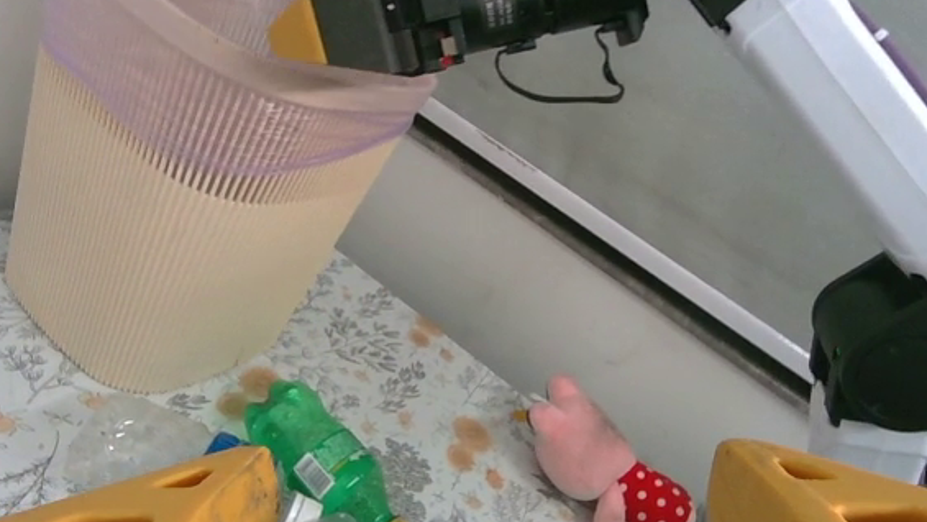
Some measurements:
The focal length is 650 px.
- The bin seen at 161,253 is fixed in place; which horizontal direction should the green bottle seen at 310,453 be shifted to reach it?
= left
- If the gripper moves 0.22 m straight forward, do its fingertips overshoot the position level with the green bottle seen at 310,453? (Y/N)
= N
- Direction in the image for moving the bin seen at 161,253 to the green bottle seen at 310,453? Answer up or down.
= down
